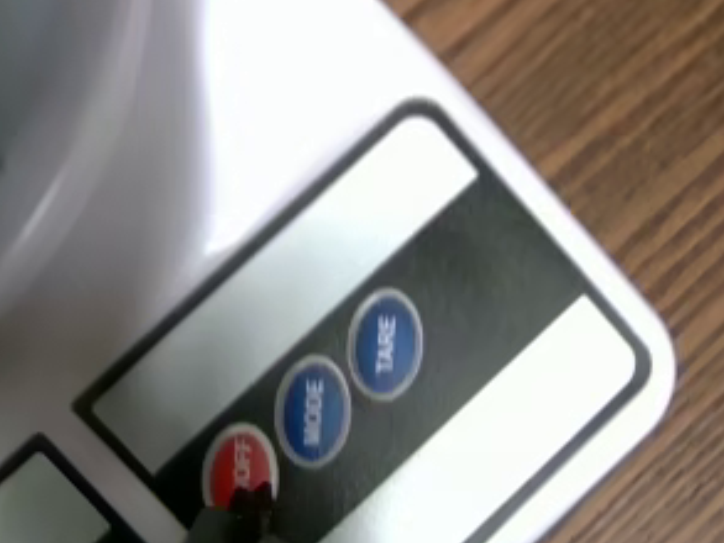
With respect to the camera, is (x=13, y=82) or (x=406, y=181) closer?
(x=13, y=82)

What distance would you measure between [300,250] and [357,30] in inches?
1.32

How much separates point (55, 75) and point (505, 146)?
65mm

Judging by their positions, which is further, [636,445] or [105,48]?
[636,445]

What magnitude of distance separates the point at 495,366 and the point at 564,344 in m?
0.011

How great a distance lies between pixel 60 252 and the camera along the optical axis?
0.108 meters

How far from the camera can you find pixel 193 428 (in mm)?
113

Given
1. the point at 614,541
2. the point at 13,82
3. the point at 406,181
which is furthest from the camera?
the point at 614,541

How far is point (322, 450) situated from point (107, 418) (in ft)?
0.103

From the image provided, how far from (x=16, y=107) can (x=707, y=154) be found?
0.114m

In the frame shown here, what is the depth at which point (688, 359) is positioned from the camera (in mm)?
144

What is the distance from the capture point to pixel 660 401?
5.03 inches

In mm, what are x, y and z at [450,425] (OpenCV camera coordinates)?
(13, 23, 121)

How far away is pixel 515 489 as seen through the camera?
0.123 meters

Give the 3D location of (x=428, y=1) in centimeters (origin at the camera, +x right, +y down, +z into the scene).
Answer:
(1.1, -4.8, 14.3)

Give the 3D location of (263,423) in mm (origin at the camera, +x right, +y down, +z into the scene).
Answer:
(-15, 22, 115)

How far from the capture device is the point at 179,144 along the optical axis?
0.370 feet

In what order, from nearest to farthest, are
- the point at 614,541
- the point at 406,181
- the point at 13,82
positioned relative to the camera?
the point at 13,82 → the point at 406,181 → the point at 614,541

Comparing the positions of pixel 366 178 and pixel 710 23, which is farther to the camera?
pixel 710 23

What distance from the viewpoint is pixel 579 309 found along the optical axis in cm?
12.4

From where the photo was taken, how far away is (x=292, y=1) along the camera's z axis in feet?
0.383

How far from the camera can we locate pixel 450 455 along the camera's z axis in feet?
0.397

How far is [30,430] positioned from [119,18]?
5.9cm
